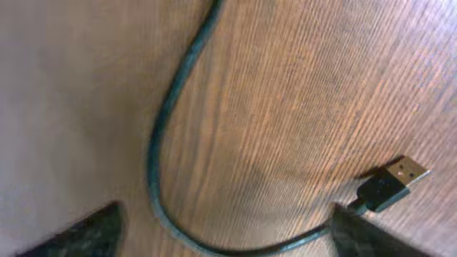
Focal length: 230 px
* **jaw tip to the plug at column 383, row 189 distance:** 91 mm
